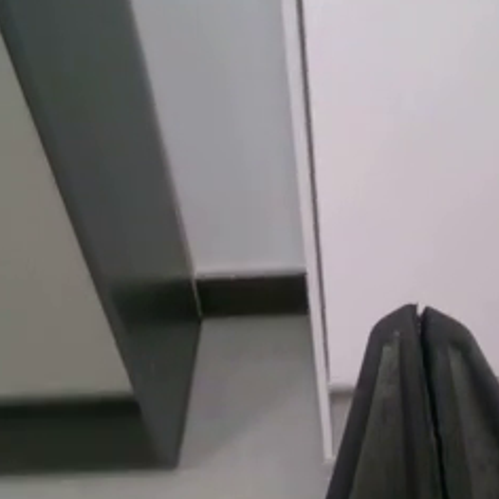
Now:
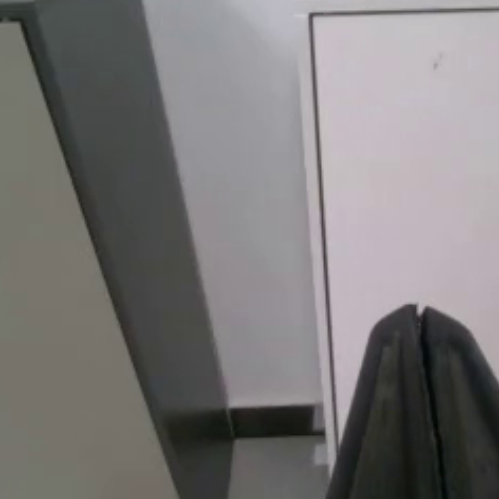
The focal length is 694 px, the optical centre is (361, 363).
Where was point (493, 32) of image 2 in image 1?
out of view
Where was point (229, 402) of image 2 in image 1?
[195, 273]
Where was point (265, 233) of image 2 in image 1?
[231, 19]
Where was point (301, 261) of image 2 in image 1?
[277, 61]
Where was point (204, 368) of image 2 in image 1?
[157, 201]
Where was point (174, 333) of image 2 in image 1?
[107, 114]
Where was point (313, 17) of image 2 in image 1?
out of view
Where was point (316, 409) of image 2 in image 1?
[301, 278]
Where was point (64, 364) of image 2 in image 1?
out of view
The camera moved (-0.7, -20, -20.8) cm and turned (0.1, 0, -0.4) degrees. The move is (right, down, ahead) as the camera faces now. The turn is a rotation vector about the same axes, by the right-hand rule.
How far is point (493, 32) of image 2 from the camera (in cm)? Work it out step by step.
In image 1: out of view, so can't triangulate
Estimated depth ≈ 50.8 cm
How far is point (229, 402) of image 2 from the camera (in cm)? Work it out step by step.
In image 1: (195, 273)
Lens distortion: small
Without the rotation = (195, 273) rotated by (-0.1, 0, 0.4) degrees = (196, 273)
Parallax in y = 273 - 402 = -129 px
Pixels from centre = 273 - 363 = -90 px
Depth = (focal length * move down - pixels from centre * move ahead) / parallax = (694 * (-20) - (-90) * (-20.8)) / (-129) = (-13880 - 1872) / (-129) = -15752 / (-129) = 122.1 cm
